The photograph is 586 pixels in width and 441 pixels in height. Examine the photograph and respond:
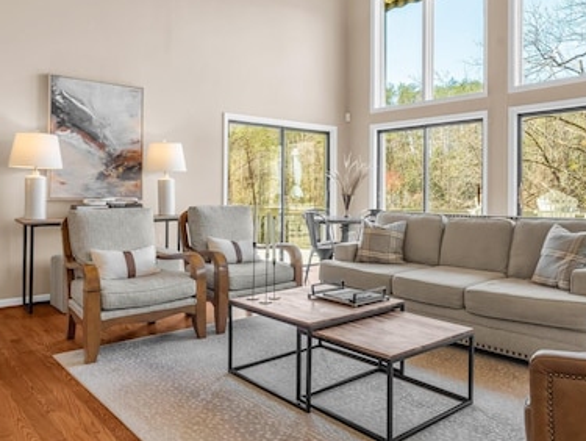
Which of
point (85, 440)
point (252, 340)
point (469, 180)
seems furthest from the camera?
point (469, 180)

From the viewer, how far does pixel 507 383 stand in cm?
288

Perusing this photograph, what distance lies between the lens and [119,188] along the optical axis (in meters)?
5.69

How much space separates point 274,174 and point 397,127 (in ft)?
6.18

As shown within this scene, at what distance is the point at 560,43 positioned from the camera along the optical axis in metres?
5.26

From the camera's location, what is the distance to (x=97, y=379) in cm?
322

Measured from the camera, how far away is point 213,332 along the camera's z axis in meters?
4.19

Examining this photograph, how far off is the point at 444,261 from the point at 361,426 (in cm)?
223

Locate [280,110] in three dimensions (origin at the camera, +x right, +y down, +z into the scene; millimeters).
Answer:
(-152, -1537, 7049)

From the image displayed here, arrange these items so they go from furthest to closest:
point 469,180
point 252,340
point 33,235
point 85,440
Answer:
point 469,180 > point 33,235 > point 252,340 > point 85,440

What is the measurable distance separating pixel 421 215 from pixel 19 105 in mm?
4006

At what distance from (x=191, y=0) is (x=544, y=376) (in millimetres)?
5961

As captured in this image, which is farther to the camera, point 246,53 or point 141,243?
point 246,53

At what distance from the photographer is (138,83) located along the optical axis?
5794 mm

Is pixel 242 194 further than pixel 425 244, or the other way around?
pixel 242 194

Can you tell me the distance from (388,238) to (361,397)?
6.64 feet

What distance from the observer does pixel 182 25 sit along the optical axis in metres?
6.08

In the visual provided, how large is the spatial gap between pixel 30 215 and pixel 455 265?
12.6 feet

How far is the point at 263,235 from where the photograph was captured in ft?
14.7

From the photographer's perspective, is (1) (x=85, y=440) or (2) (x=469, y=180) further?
(2) (x=469, y=180)

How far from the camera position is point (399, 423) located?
2.47 m

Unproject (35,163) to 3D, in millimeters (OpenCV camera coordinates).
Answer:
(-2224, -510, 4707)

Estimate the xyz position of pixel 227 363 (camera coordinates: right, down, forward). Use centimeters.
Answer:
(-41, 92, 342)
